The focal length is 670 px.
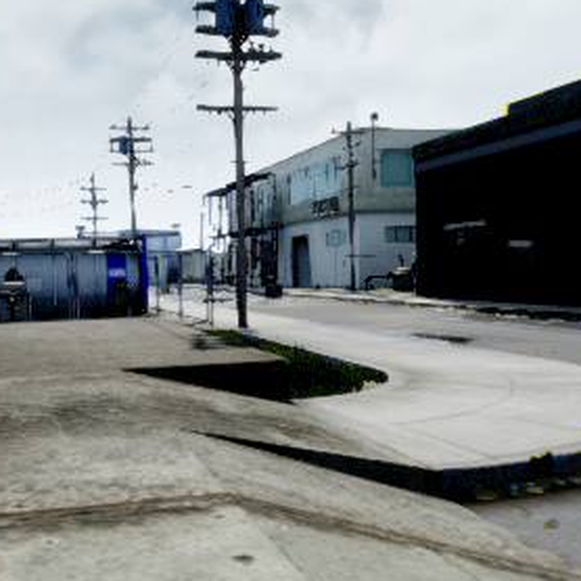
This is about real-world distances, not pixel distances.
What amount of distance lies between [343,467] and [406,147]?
41.0 meters

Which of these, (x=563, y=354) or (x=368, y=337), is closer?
(x=563, y=354)

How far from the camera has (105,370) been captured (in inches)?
292

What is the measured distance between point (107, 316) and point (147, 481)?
21013mm

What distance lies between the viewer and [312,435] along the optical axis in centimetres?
595

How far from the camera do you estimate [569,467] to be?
20.7ft

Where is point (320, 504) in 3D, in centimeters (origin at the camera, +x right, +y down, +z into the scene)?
(13, 119, 384)

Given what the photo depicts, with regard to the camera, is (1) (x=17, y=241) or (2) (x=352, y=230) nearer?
(1) (x=17, y=241)

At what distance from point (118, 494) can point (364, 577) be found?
4.20 ft

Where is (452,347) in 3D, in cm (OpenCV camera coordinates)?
(288, 109, 1373)

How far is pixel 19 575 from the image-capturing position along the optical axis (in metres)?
2.36

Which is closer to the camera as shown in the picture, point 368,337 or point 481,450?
point 481,450

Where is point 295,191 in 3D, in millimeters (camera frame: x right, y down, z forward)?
(-89, -7564, 52339)

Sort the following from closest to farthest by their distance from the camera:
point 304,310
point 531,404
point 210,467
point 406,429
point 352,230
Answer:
point 210,467, point 406,429, point 531,404, point 304,310, point 352,230

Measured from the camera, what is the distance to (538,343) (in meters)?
16.1

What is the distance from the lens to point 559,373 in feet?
35.0

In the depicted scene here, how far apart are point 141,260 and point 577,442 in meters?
20.7

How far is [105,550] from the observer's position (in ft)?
8.62

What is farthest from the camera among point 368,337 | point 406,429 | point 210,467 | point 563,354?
point 368,337

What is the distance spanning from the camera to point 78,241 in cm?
2480

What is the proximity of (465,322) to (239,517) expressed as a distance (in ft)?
63.3

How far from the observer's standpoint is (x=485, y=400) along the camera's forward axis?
857 cm

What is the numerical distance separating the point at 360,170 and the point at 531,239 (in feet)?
58.3
